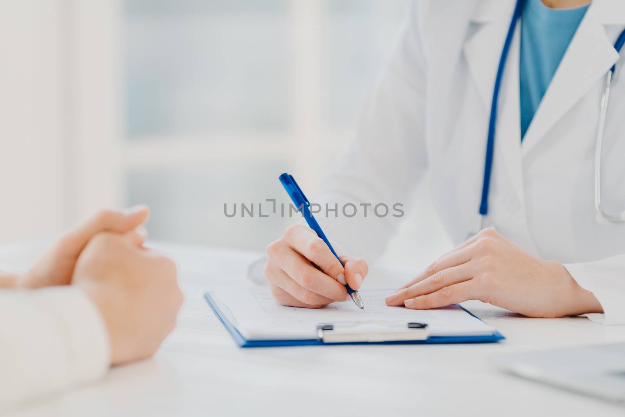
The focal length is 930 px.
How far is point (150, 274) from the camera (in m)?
0.693
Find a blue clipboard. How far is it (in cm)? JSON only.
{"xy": [316, 340], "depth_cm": 72.5}
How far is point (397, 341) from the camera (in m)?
0.732
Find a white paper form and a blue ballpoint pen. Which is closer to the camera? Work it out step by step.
White paper form: at (305, 321), depth ≈ 77.0 cm
Blue ballpoint pen: at (314, 224), depth ≈ 89.3 cm
Comparison: 77.0 < 89.3
Answer: white paper form
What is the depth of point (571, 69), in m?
1.047
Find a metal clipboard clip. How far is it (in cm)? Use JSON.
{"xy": [372, 331], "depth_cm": 72.9}
